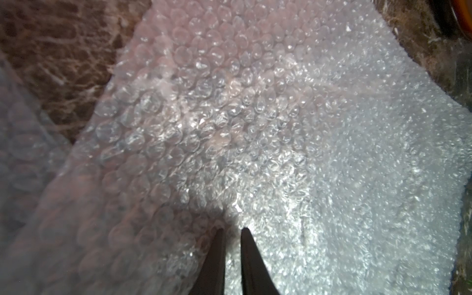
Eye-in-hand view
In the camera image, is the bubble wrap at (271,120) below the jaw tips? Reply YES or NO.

NO.

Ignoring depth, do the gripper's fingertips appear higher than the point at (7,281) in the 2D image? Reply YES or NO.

YES.

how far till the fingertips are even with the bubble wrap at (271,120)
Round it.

Looks like 5 cm.

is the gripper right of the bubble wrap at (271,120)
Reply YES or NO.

NO

